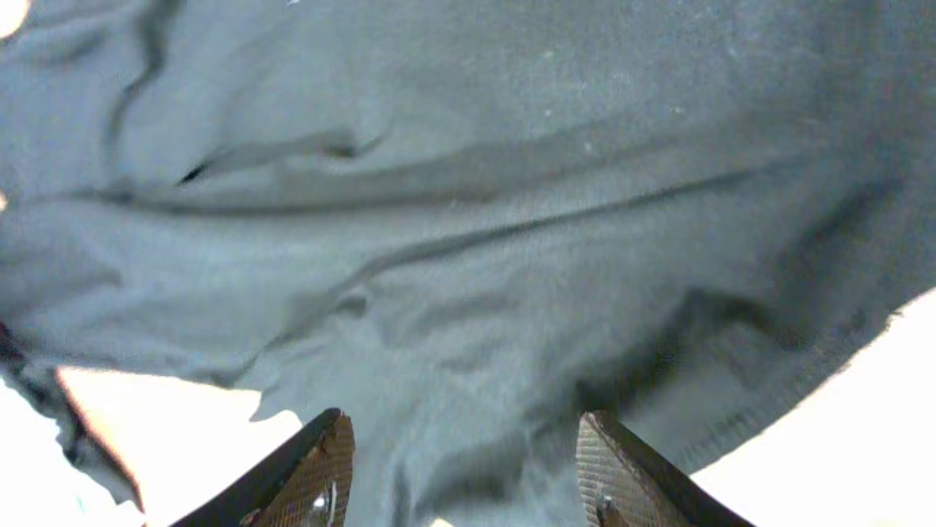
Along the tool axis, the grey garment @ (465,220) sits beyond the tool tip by 0.132 meters.
